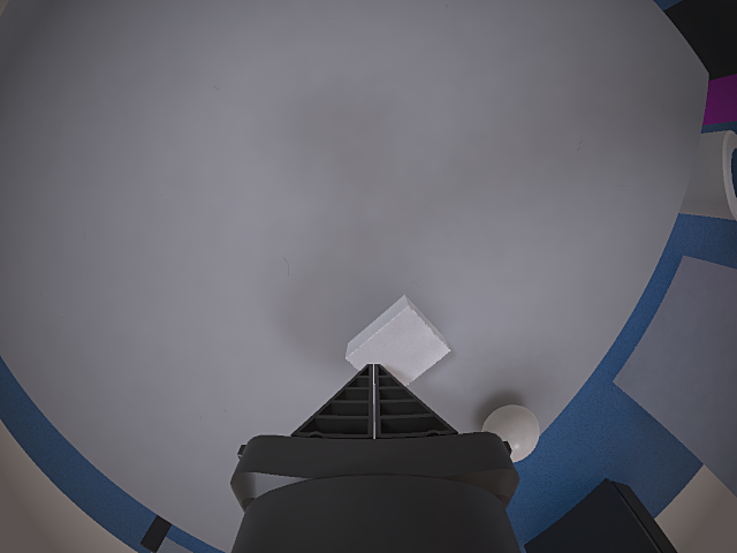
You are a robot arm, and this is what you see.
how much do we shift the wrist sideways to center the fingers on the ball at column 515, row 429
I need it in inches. Estimate: 3.4 inches to the right.
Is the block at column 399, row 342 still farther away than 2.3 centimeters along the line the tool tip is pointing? no
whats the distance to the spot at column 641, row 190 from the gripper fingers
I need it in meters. roughly 0.222 meters
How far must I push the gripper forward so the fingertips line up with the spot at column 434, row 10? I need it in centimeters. Approx. 3.7 centimeters.
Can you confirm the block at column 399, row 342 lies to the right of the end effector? yes
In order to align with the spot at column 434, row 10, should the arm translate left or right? Right, no doubt.
